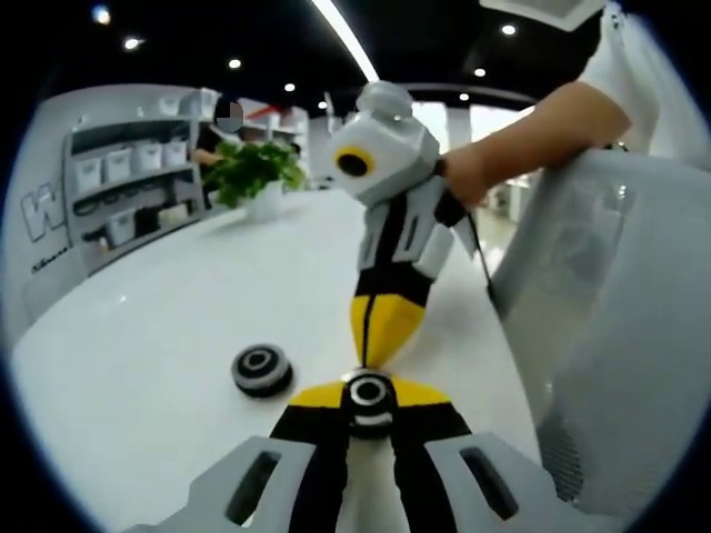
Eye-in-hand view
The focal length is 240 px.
What distance is the small metal wheel at 369,396 from the camera at? Measure in meters. -> Approximately 0.121 m.
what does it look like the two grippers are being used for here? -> they seem to be picking up or handling a small ringed part together.
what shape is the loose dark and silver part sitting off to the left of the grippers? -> it's round, like a short disc with rings on top.
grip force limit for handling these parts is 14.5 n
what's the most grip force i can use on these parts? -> 14.5 n
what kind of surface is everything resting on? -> it's a smooth, shiny white tabletop.
So how far away from us is the surface at 446,121 in this picture? Measure in meters. -> Approximately 4.138 m.
Tell me how far it is between the small metal wheel at 369,396 and the surface at 504,452. Measure in meters. -> Approximately 0.086 m.
